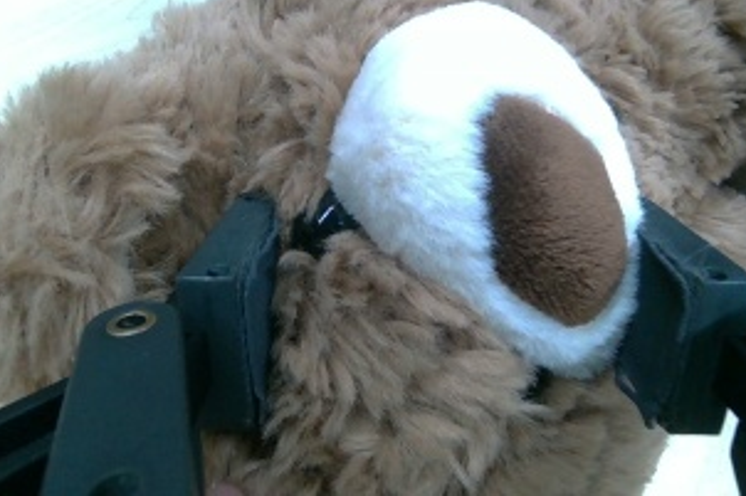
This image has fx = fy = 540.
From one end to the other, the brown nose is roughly 3.3 centimetres.
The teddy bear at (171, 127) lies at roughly 9.2 centimetres from the camera.
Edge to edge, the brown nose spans 2.0 centimetres.
